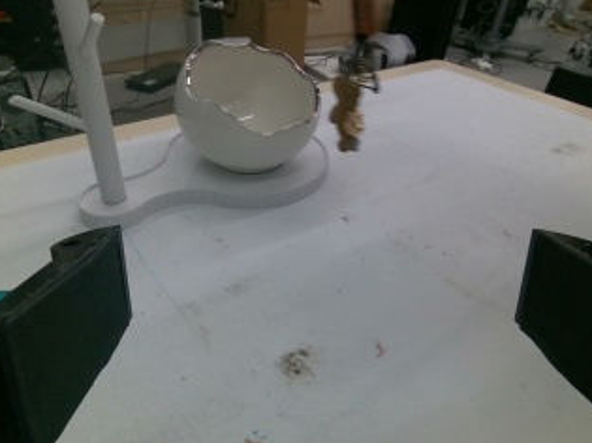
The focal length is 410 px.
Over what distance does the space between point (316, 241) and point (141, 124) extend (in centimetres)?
32.2

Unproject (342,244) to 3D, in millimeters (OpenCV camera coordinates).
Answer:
(39, 20, 342)

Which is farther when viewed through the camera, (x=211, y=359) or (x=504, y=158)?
(x=504, y=158)

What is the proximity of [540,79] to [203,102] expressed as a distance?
331.4 cm

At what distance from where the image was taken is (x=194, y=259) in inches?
12.35

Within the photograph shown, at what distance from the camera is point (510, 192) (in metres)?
0.43

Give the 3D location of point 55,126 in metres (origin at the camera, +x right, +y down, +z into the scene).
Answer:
(-1.087, -0.429, 1.797)

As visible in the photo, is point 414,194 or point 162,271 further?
point 414,194

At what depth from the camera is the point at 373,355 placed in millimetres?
258

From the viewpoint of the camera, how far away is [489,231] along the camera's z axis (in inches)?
14.75

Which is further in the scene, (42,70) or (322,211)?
(42,70)

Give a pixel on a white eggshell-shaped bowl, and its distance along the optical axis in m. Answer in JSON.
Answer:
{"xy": [247, 109], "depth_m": 0.426}

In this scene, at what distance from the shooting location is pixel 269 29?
87.89 inches

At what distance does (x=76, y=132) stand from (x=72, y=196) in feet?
5.57

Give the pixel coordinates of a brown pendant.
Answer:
(344,113)

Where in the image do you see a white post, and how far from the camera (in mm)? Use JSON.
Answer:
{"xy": [94, 109], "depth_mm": 292}

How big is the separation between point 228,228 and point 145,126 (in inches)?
10.25

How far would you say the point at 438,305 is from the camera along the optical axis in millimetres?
298

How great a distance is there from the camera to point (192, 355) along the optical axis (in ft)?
0.81

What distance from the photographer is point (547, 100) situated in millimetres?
691
